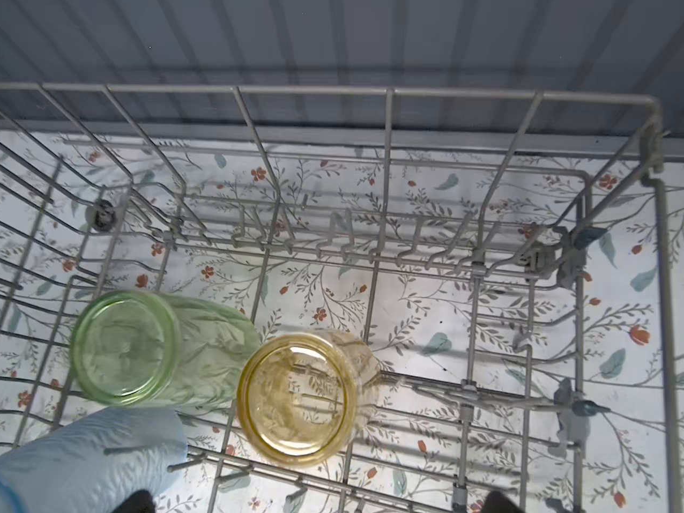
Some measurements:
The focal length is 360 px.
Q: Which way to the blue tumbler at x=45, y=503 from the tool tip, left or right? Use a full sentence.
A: From the hand's current position, the blue tumbler at x=45, y=503 is to the left.
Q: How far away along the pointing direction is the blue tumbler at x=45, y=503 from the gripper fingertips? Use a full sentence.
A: In the pointing direction, the distance still to close between the jaws and the blue tumbler at x=45, y=503 is 6.9 centimeters.
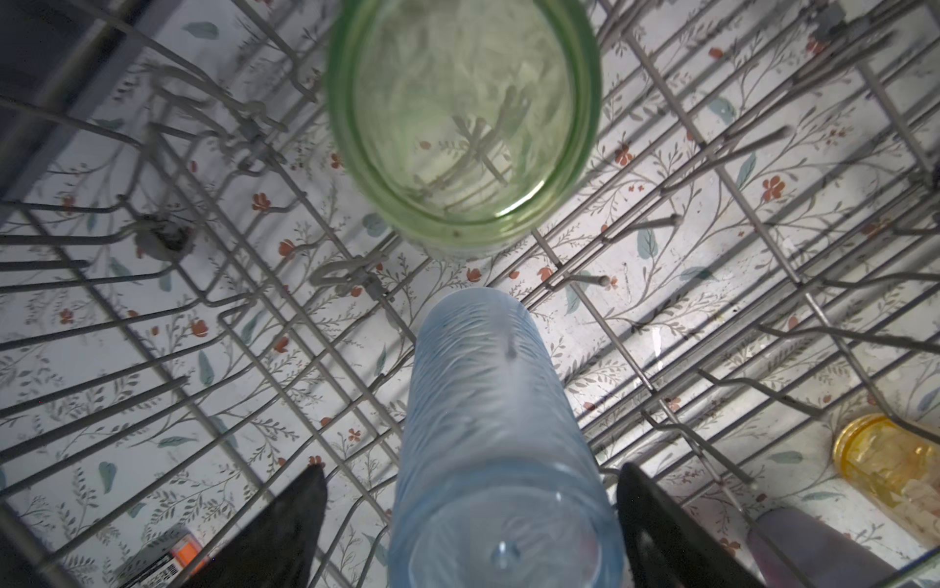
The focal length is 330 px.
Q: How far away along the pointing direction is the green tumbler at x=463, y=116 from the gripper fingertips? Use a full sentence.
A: In the pointing direction, the distance still to close between the jaws and the green tumbler at x=463, y=116 is 2.0 centimeters.
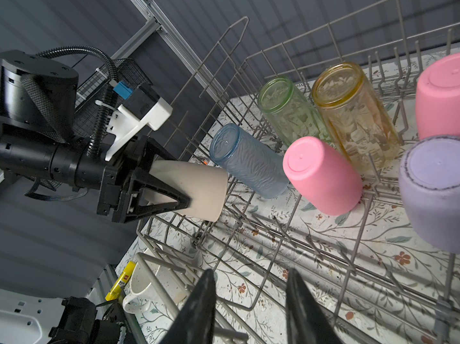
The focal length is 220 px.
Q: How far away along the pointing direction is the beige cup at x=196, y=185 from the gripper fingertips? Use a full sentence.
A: In the pointing direction, the distance still to close between the jaws and the beige cup at x=196, y=185 is 18.6 centimeters.
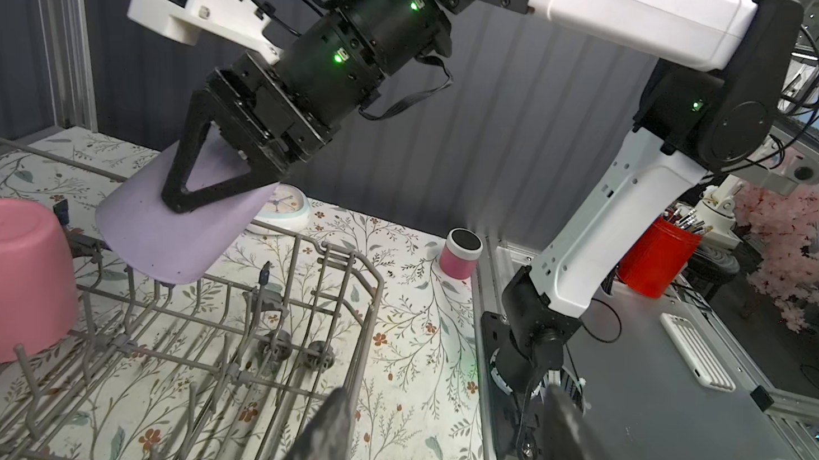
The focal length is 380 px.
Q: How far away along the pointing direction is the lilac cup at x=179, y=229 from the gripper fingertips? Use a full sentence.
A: In the pointing direction, the distance still to close between the jaws and the lilac cup at x=179, y=229 is 14.8 centimeters.
